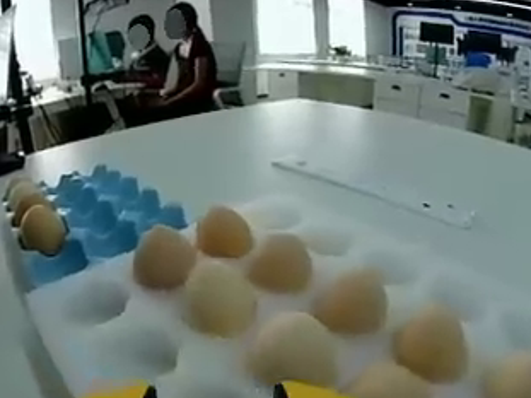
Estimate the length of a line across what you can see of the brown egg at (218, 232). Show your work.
True size: about 3.7 cm
Edges: (197, 232), (250, 232)
Size in the image = 250 - 197 = 53 px
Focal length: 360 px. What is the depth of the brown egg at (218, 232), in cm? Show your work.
Distance from the camera = focal length * true size / size in the image = 360 * 3.7 / 53 = 25.1 cm
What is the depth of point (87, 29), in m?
1.81
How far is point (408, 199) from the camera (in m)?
0.39
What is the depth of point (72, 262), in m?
0.26
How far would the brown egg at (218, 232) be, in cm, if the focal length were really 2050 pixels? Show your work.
Distance from the camera = focal length * true size / size in the image = 2050 * 3.7 / 53 = 143.1 cm
